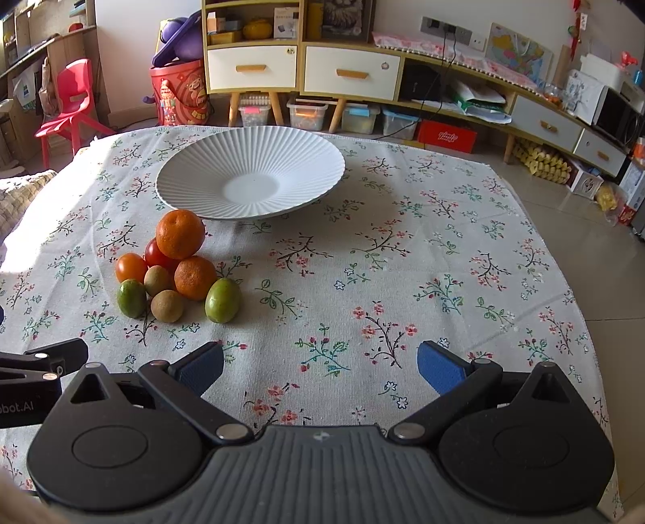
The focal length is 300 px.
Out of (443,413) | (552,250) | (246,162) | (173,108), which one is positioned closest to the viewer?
(443,413)

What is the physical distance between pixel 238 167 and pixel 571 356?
43.9cm

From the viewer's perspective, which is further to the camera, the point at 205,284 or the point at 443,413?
the point at 205,284

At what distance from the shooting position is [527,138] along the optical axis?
1049 millimetres

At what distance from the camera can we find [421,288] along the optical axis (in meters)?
0.260

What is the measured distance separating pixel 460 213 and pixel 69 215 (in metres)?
0.520

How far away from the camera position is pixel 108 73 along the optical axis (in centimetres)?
106.3

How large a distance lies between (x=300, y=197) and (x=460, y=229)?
19.3cm

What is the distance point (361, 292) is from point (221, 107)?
53.46 inches

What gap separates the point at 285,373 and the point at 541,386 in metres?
0.165

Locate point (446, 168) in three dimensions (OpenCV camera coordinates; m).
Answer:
(0.201, -0.170, 0.431)

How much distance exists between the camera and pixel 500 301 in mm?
259

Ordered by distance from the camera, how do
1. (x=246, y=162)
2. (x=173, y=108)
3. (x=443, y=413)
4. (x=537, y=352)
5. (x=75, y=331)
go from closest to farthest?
1. (x=443, y=413)
2. (x=75, y=331)
3. (x=537, y=352)
4. (x=246, y=162)
5. (x=173, y=108)

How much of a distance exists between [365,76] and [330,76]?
13.2 centimetres

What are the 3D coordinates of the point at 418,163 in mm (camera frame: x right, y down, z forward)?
(153, -173, 429)

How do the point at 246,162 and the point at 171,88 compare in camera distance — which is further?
the point at 171,88

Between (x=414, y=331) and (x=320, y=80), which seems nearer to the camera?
(x=414, y=331)

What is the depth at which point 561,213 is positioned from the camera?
106.7 centimetres

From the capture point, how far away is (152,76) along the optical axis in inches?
36.66

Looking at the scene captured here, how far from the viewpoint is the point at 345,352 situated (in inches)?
8.52

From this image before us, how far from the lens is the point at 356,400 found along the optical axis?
0.192 meters

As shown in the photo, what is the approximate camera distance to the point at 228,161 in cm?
35.1

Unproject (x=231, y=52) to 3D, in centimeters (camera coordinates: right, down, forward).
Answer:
(-34.3, -85.1, 88.4)
